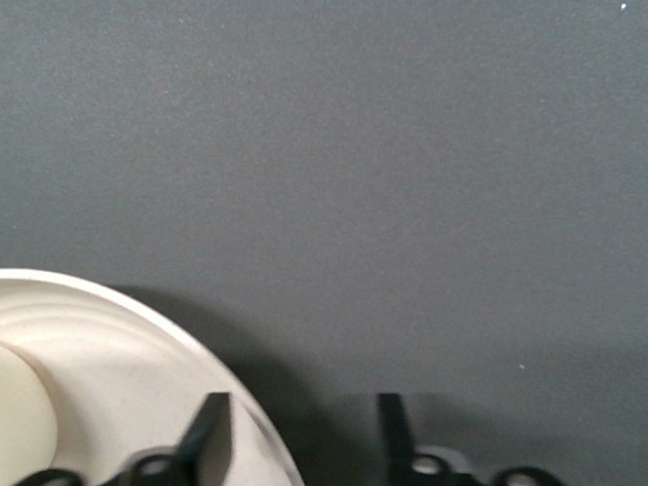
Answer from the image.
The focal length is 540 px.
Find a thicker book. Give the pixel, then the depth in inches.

There isn't a thicker book in this view.

Give a pixel on the plate, and its distance along the optical axis in inches.

(144, 363), 7.1 inches

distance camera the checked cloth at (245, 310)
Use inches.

I can't answer that: there isn't a checked cloth in the photo.

